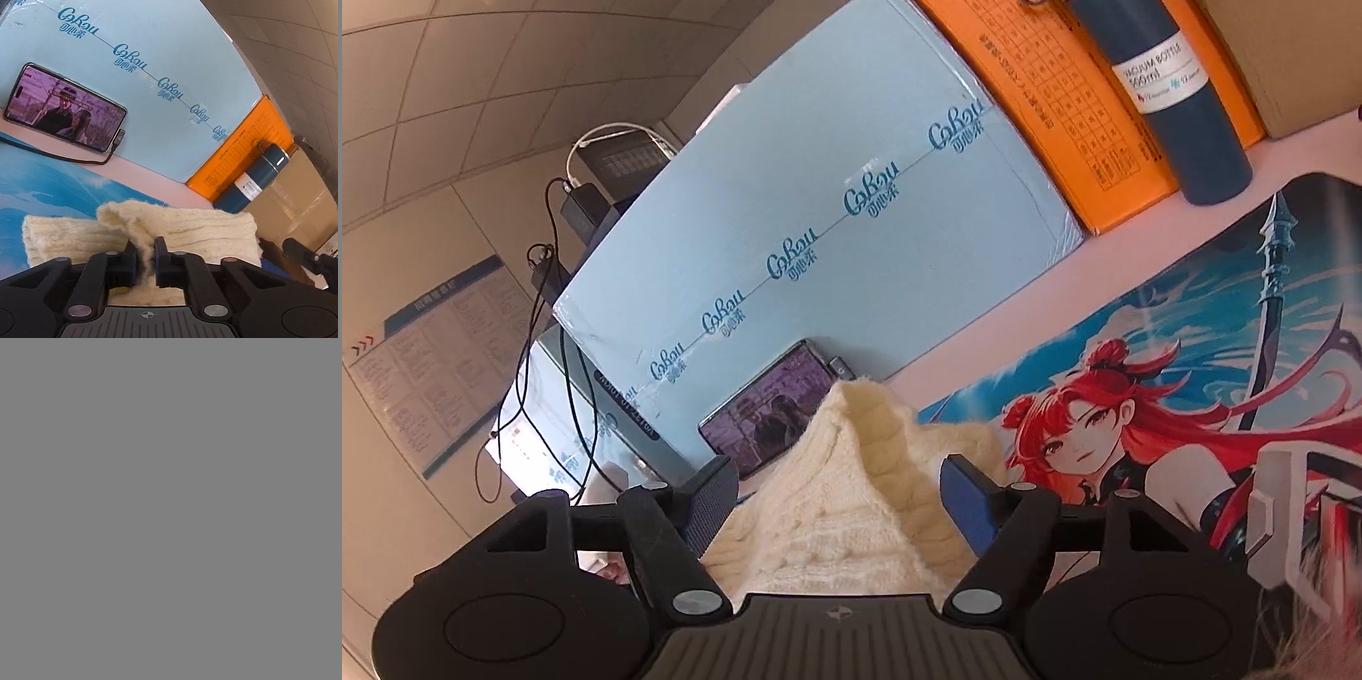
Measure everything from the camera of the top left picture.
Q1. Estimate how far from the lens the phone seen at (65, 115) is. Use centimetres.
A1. 27.2

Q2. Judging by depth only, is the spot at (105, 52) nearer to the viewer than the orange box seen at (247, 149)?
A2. Yes

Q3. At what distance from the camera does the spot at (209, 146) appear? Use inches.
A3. 19.6

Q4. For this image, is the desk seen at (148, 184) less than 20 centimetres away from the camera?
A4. No

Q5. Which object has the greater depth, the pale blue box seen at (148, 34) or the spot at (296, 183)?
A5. spot at (296, 183)

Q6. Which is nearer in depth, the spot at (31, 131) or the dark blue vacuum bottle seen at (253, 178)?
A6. spot at (31, 131)

